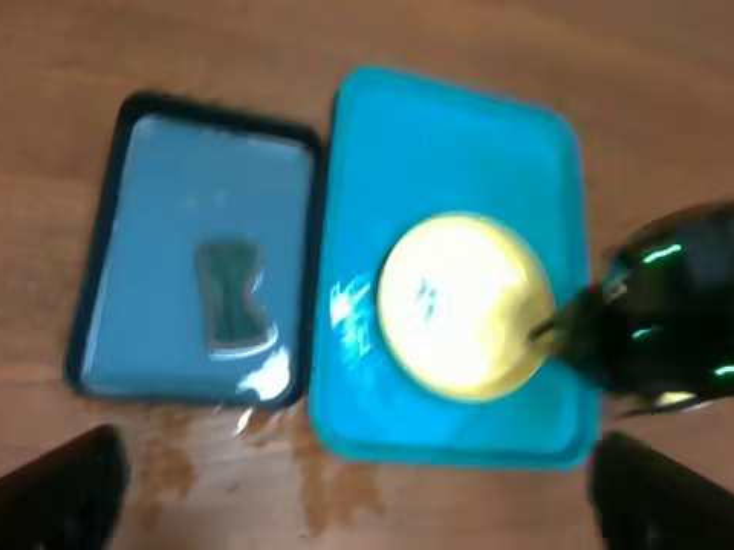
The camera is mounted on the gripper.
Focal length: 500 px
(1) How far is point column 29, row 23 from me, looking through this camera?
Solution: Somewhere near 46.1 cm.
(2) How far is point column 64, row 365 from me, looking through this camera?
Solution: Somewhere near 38.2 cm.
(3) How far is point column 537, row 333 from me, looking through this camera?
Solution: Somewhere near 49.2 cm.
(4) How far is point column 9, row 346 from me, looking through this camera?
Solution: Somewhere near 38.6 cm.
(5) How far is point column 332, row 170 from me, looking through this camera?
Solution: Somewhere near 50.4 cm.
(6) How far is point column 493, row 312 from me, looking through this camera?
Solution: Somewhere near 52.2 cm.
